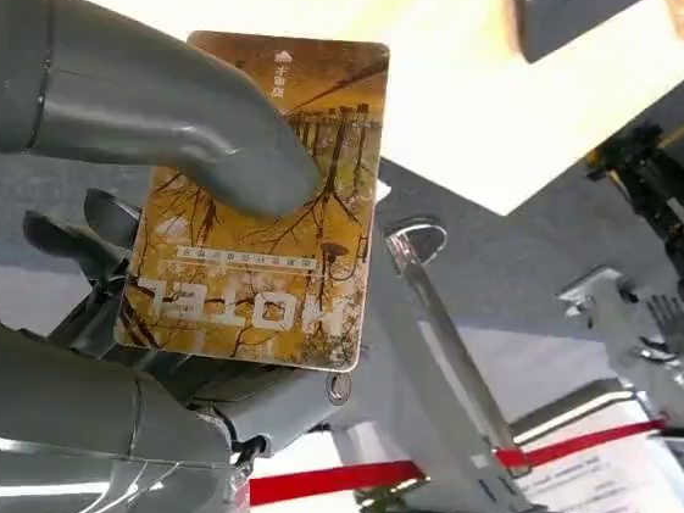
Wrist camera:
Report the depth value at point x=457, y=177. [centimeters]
39.0 cm
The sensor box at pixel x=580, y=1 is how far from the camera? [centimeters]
27.4 cm
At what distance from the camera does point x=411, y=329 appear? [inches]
51.9 in
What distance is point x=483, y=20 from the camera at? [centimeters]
28.0 cm
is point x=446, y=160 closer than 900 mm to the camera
yep
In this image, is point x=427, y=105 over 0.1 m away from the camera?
yep
